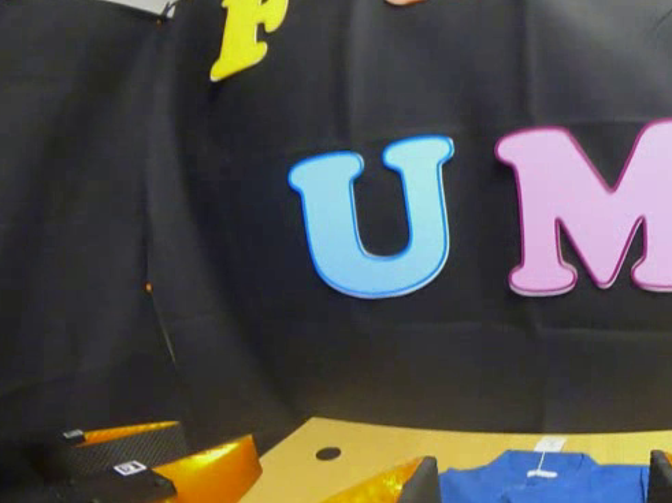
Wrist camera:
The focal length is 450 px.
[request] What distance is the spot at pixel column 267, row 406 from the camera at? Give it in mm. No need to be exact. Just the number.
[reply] 1046
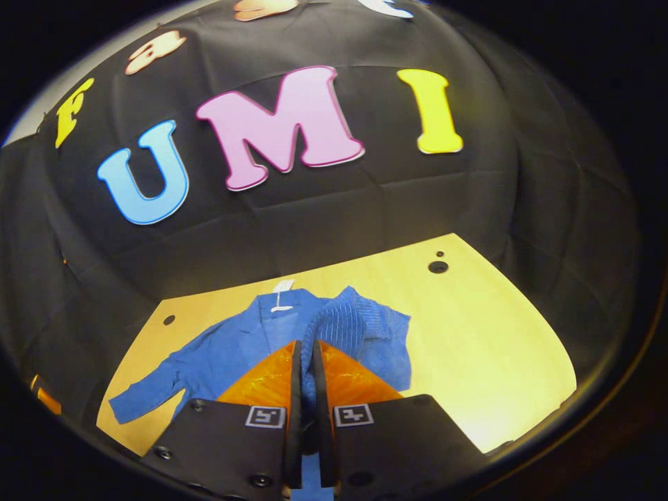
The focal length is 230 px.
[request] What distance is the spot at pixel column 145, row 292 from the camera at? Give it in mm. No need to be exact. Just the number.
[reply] 660
